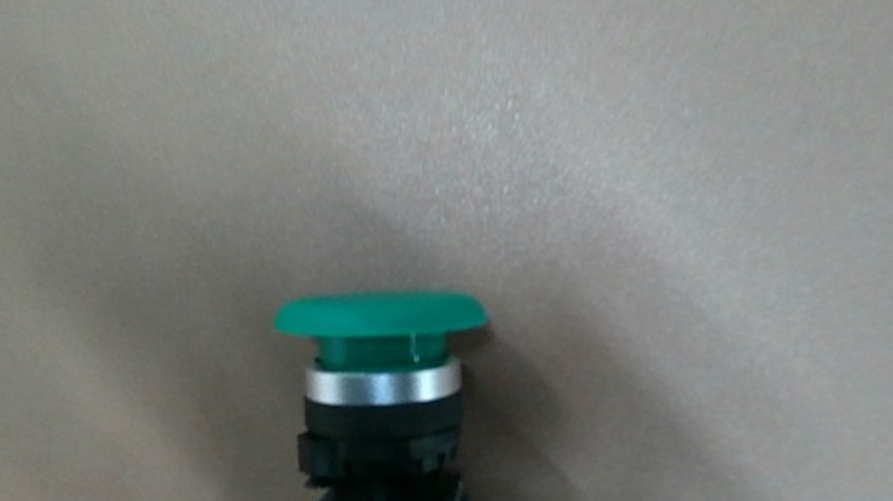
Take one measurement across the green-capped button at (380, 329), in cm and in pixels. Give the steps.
True size ~ 1.3 cm
Edge pixels: (380, 293), (380, 368)
Size in pixels = 368 - 293 = 75 px
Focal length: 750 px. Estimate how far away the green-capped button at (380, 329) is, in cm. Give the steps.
Distance from the camera = focal length * true size / size in pixels = 750 * 1.3 / 75 = 13.0 cm
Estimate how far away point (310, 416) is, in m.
0.13
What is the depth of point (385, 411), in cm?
13.0
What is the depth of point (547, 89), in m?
0.15
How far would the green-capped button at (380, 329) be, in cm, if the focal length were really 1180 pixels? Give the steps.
Distance from the camera = focal length * true size / size in pixels = 1180 * 1.3 / 75 = 20.5 cm
